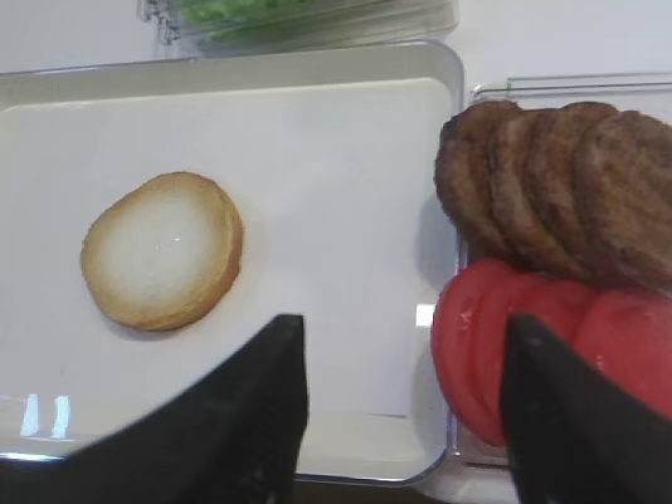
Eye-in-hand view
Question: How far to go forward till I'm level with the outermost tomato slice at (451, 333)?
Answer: approx. 12.1 centimeters

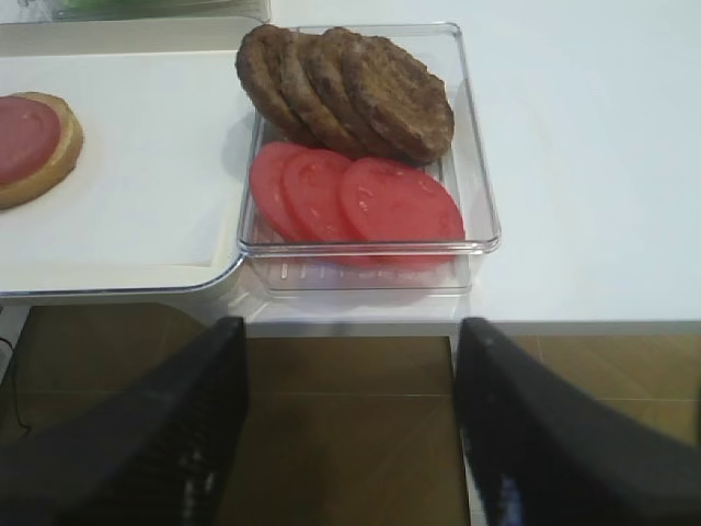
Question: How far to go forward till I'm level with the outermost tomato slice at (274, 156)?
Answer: approx. 18.9 centimeters

